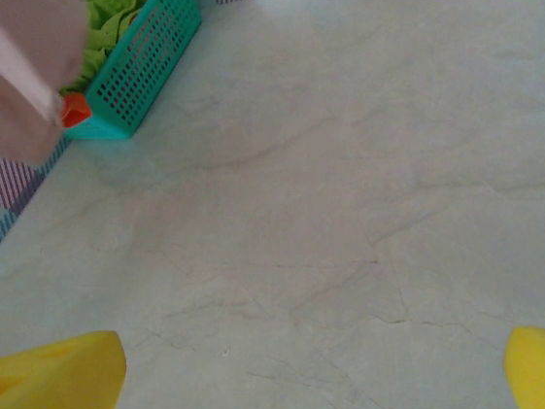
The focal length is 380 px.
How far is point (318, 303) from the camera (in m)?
0.334
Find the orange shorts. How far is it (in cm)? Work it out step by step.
Position in the image: (75, 110)
Edge pixels: (67, 94), (79, 123)
Size in pixels = √((79 − 67)² + (123 − 94)²) = 31 px
Physical size ≈ 4.1 cm
Distance from the camera = focal length × physical size ÷ size in pixels = 380 × 4.1 ÷ 31 = 50.3 cm
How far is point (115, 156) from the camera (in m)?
0.601
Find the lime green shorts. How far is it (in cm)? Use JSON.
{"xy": [112, 10], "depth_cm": 67.5}
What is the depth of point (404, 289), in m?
0.308
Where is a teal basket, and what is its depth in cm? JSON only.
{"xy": [146, 58], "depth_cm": 59.3}
